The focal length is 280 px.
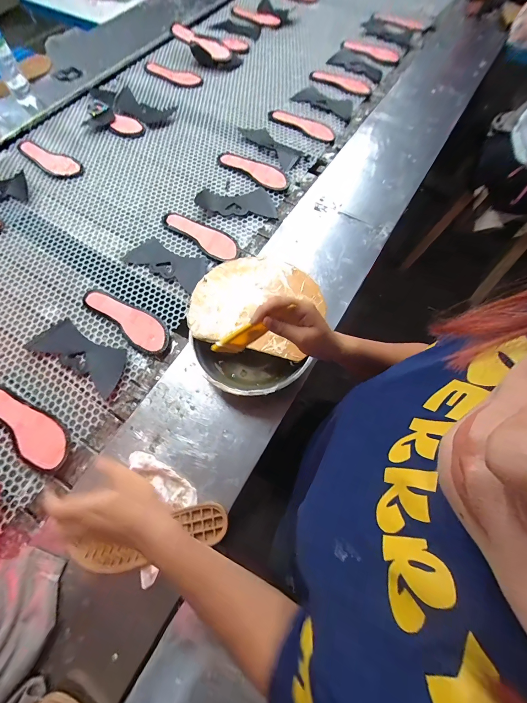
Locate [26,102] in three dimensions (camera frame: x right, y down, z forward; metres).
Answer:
(-0.713, -0.748, 0.844)

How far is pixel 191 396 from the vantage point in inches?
20.35

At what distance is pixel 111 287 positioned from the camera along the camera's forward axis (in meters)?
0.64

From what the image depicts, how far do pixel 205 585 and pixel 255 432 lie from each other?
223 millimetres

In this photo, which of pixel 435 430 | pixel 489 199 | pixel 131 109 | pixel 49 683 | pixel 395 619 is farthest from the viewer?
pixel 489 199

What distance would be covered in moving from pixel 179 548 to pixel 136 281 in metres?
0.55

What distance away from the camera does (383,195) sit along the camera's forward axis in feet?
2.39

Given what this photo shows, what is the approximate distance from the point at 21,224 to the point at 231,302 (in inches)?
24.34

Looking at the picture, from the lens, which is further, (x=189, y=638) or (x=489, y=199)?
(x=489, y=199)

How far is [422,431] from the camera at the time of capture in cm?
23.8

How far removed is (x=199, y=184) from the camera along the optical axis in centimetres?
76.8

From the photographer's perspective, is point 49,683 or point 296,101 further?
point 296,101

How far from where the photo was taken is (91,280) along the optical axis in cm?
64.5

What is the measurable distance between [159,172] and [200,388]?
65.7 cm

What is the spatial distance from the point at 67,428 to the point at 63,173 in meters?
0.70

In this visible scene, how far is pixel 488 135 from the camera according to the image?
37.74 inches

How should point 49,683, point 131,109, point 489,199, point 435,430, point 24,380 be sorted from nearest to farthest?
1. point 435,430
2. point 49,683
3. point 24,380
4. point 131,109
5. point 489,199

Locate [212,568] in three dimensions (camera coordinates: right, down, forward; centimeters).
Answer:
(-5.7, 24.4, 31.5)

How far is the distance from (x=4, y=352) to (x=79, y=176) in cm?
52.3

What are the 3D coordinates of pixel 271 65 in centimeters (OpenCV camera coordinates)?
(2.7, -103.2, 101.7)

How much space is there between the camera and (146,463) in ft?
1.48

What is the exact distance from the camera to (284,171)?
0.78 meters
